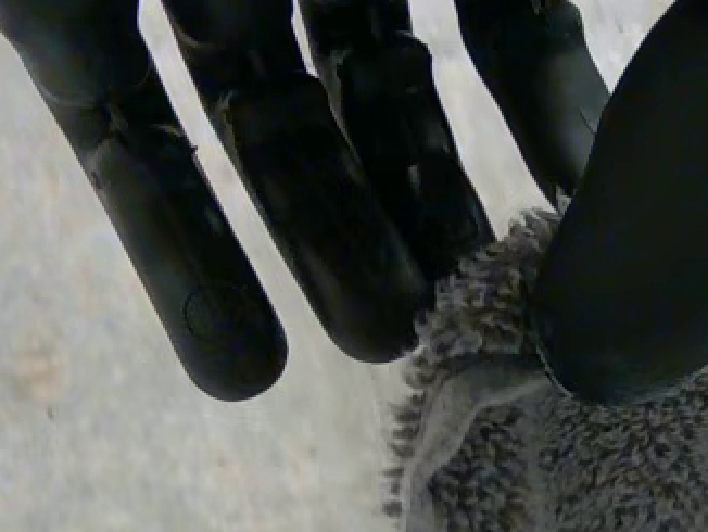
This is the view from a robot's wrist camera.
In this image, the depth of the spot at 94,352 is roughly 25.5 inches.
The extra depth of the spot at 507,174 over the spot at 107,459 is 4.0 inches.
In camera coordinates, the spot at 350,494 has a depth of 25.8 inches.
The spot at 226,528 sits 25.0 inches from the camera.
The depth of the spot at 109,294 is 25.9 inches.
